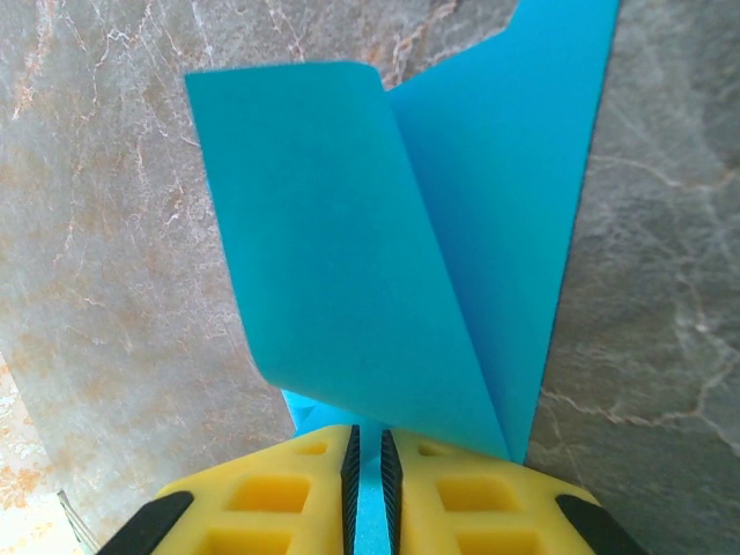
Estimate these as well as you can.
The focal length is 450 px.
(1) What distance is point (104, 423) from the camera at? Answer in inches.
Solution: 10.3 inches.
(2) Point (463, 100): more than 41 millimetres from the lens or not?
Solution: yes
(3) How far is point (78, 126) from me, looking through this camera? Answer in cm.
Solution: Close to 14.3 centimetres.
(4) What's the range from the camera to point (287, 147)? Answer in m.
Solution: 0.058 metres or so.
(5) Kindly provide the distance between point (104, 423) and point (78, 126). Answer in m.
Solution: Straight line: 0.189 metres.
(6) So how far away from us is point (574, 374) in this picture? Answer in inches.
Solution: Close to 2.4 inches.
